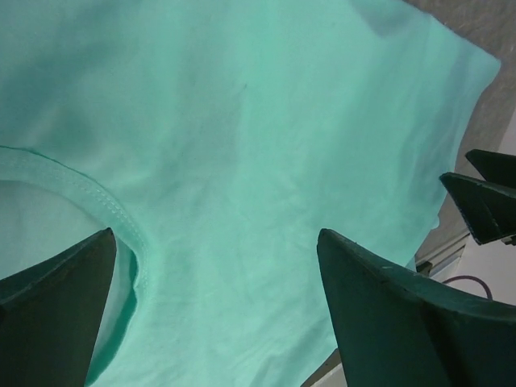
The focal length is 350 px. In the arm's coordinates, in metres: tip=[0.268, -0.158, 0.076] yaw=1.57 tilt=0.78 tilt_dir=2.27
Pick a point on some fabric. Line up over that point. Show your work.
Fabric: pixel (214, 126)
Spot straight below the gripper: (145, 189)
Gap right in the picture ≈ 0.048 m
Gap up in the picture ≈ 0.029 m
Picture right, in the arm's axes = (cos(yaw), sin(yaw)) = (cos(1.57), sin(1.57)) = (0.001, 1.000)
Picture up, in the arm's axes = (-sin(yaw), cos(yaw)) = (-1.000, 0.001)
Move = gap right · picture right + gap up · picture up = 0.048 · (0.001, 1.000) + 0.029 · (-1.000, 0.001) = (-0.029, 0.048) m
Target = tip + move = (0.268, -0.158) + (-0.029, 0.048) = (0.239, -0.110) m
Distance to move = √((-0.029)² + 0.048²) = 0.056 m
Already lined up (within 0.02 m)? 0.056 ≥ 0.02, so no
